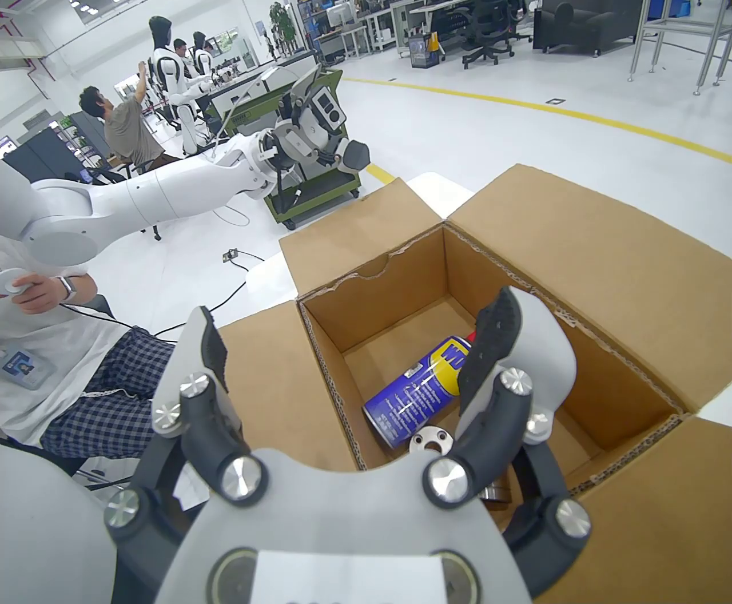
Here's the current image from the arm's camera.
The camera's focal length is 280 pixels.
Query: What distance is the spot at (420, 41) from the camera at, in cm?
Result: 339.3 cm
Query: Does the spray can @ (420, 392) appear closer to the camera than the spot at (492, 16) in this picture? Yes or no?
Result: yes
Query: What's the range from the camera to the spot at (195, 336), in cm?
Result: 9.6 cm
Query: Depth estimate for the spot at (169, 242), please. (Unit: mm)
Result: 2276 mm
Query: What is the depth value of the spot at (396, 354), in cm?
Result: 44.6 cm
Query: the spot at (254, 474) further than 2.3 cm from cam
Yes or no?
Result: yes
